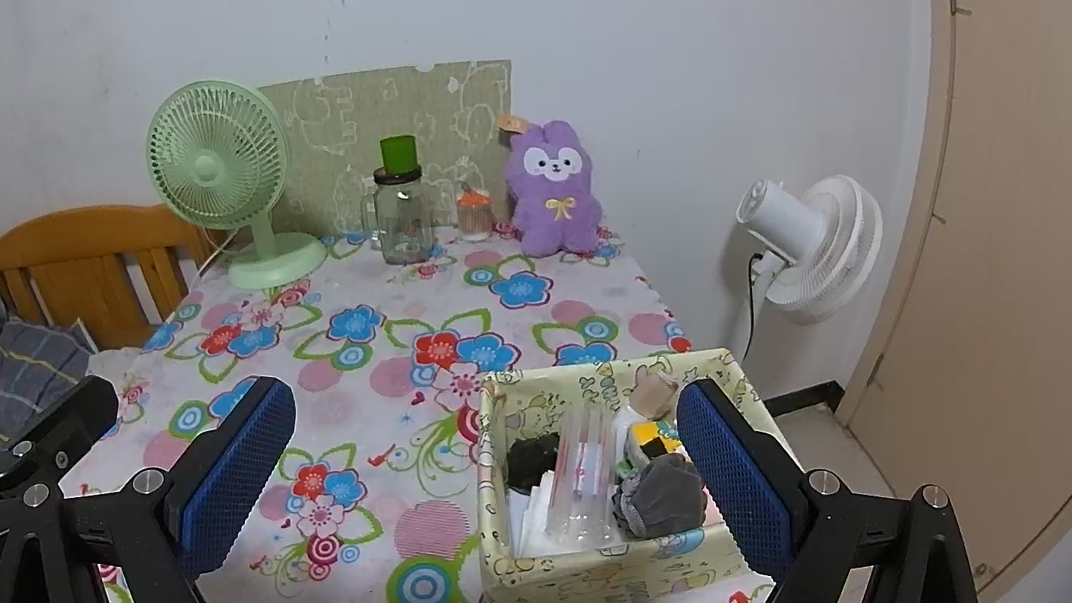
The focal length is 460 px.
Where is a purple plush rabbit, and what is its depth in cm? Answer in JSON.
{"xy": [548, 171], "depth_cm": 68.5}
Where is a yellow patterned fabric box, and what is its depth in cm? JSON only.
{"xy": [519, 405], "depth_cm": 32.8}
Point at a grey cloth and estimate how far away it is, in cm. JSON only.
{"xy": [661, 499], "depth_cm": 22.1}
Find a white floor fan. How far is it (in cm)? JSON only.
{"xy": [819, 239], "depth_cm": 64.6}
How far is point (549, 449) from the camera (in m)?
0.306
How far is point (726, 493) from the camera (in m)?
0.079
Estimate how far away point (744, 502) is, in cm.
7.1
